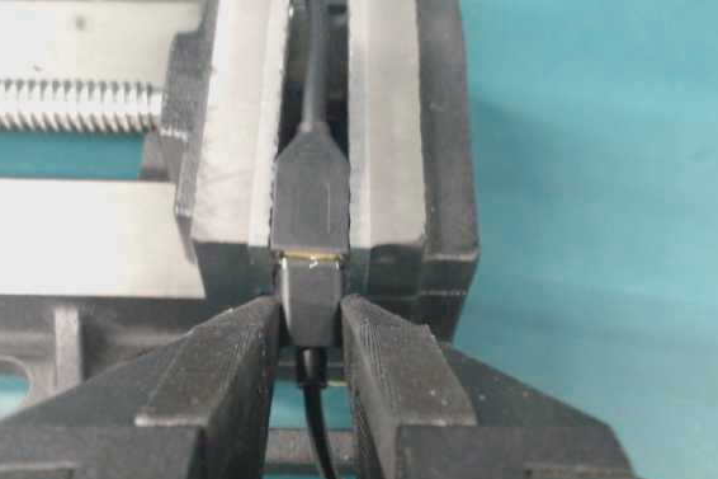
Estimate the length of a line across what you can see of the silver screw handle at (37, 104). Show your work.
Actual span ≈ 1.3 cm
Endpoints: (36, 130), (38, 80)
Span in pixels = √((38 - 36)² + (130 - 80)²) = 50 px
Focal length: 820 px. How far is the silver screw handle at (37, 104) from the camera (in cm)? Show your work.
Distance from the camera = focal length × actual span / span in pixels = 820 × 1.3 / 50 = 21.3 cm
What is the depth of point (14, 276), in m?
0.205
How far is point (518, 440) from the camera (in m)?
0.087
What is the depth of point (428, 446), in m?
0.087
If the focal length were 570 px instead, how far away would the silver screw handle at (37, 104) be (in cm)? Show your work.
Distance from the camera = focal length × actual span / span in pixels = 570 × 1.3 / 50 = 14.8 cm
